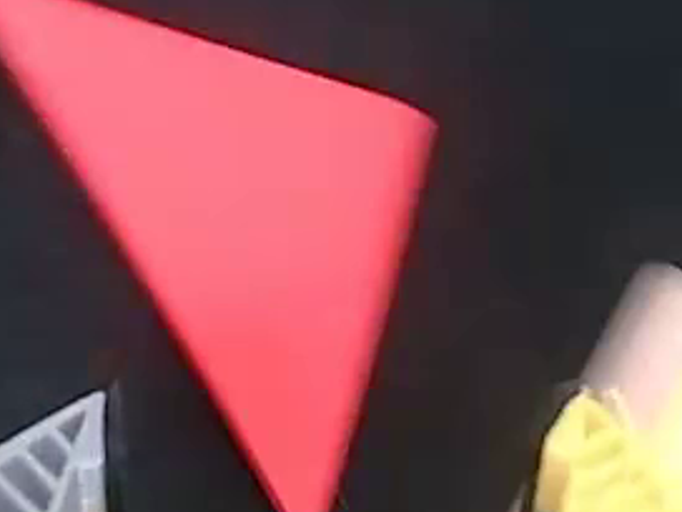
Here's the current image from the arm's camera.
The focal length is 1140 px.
What's the depth to the point at 146,257?
1) 1.2 in
2) 2.1 in
3) 6.4 in
4) 3.7 in
Answer:
3
What's the depth to the point at 633,244?
1) 7.8 in
2) 12.1 in
Answer:
1
What's the depth to the point at 520,325?
1) 14.3 in
2) 7.6 in
Answer:
2
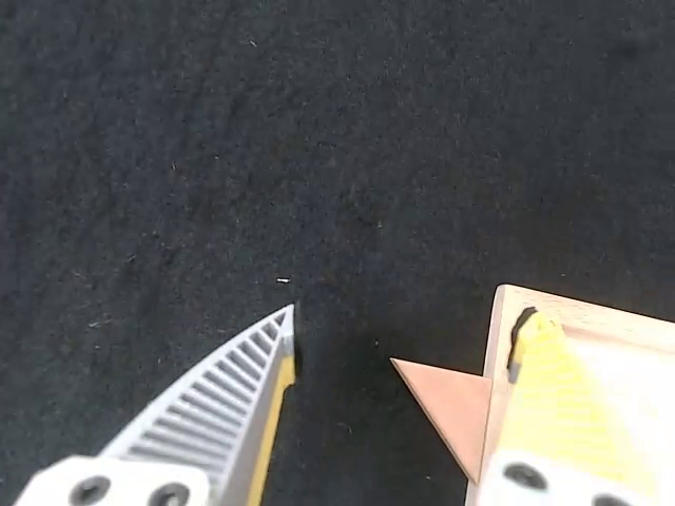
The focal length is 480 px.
What's the depth to the point at 240,260?
1) 12.7 in
2) 6.6 in
Answer:
2
What's the depth to the point at 393,444?
1) 6.4 in
2) 2.9 in
Answer:
1
What's the depth to the point at 81,103?
1) 13.3 in
2) 6.8 in
Answer:
2
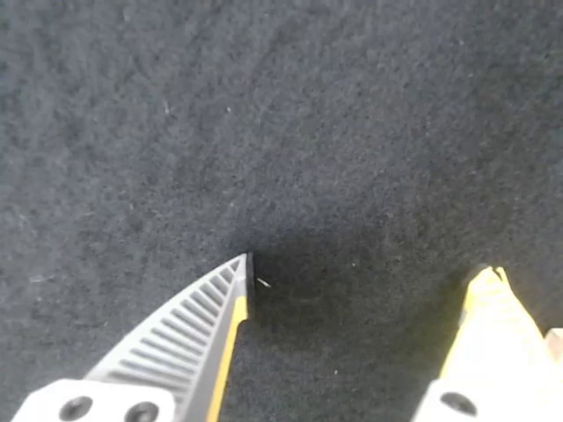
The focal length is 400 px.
What's the depth to the point at 454,52?
1) 3.9 in
2) 7.8 in
Answer:
1
What's the depth to the point at 552,214?
1) 8.7 in
2) 32.3 in
3) 4.5 in
4) 16.8 in
Answer:
3
What's the depth to the point at 67,403?
1) 2.6 in
2) 4.8 in
3) 8.8 in
Answer:
1
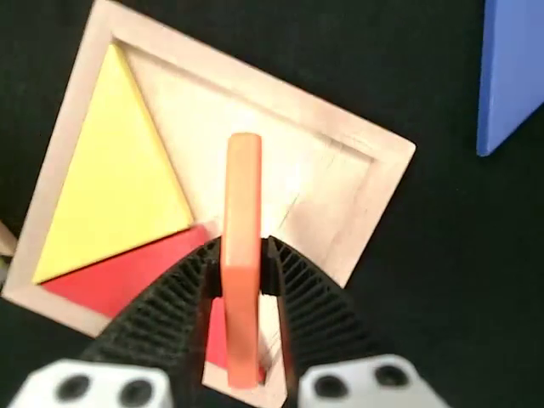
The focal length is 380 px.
What's the depth to the point at 433,337?
1) 6.4 in
2) 2.8 in
3) 4.2 in
Answer:
1
What's the depth to the point at 157,289?
1) 4.0 in
2) 2.3 in
Answer:
1
What's the depth to the point at 333,270?
1) 11.8 in
2) 6.2 in
Answer:
2
